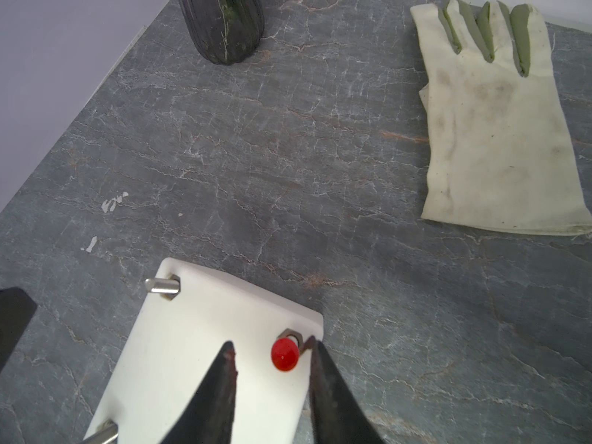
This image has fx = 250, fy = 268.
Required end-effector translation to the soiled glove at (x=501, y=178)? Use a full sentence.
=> My fingers reach the soiled glove at (x=501, y=178) once I move 21.1 cm to the right, 1.5 cm up and 15.8 cm forward.
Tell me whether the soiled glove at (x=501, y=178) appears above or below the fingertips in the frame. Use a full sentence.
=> In the frame, the soiled glove at (x=501, y=178) is above the fingertips.
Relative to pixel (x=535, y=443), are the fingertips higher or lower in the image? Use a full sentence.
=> The fingertips are higher in the image.
